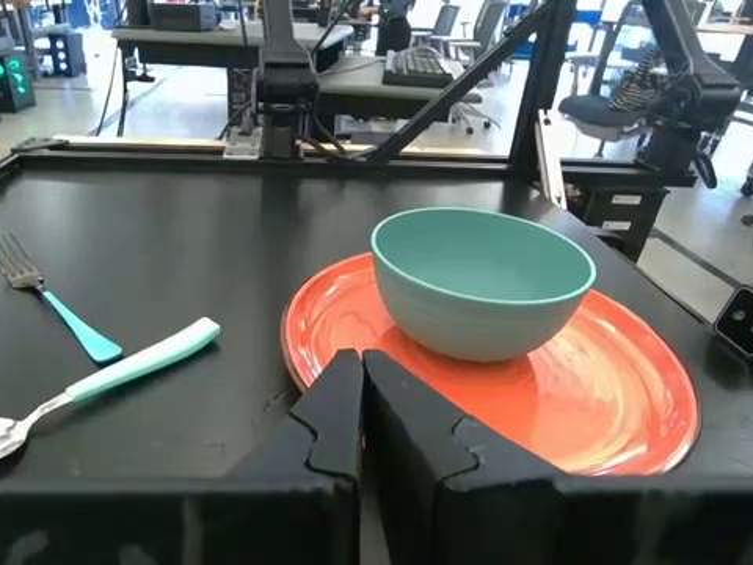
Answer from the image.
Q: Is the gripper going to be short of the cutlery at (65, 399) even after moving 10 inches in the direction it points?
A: No.
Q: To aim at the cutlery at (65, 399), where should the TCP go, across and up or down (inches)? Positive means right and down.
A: -6.5, 4.5
